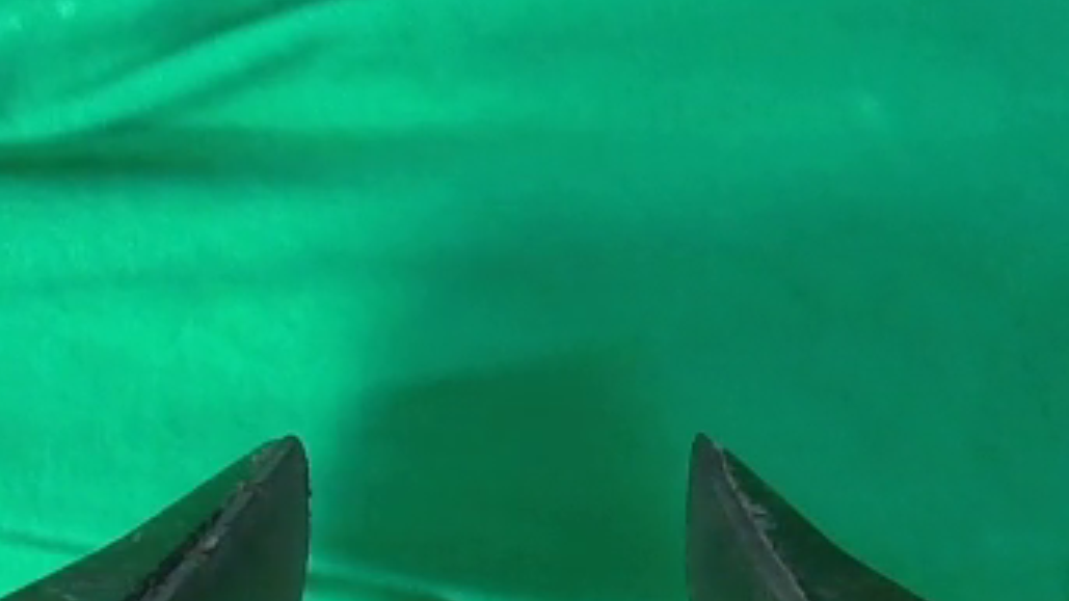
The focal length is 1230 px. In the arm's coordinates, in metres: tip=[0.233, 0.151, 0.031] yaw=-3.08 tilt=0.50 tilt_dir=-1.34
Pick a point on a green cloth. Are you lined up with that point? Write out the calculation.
Green cloth: pixel (1, 160)
Going straight down, the gripper lands at: (512, 403)
Offset right in the picture ≈ -0.066 m
Offset up in the picture ≈ 0.034 m
Picture right, in the arm's axes = (cos(yaw), sin(yaw)) = (cos(-3.08), sin(-3.08)) = (-0.998, -0.062)
Picture up, in the arm's axes = (-sin(yaw), cos(yaw)) = (0.062, -0.998)
Move = offset right · picture right + offset up · picture up = -0.066 · (-0.998, -0.062) + 0.034 · (0.062, -0.998) = (0.068, -0.030) m
Goal = tip + move = (0.233, 0.151) + (0.068, -0.030) = (0.301, 0.121) m
Distance to move = √(0.068² + (-0.030)²) = 0.074 m
Lined up (within 0.02 m)? 0.074 ≥ 0.02, so no
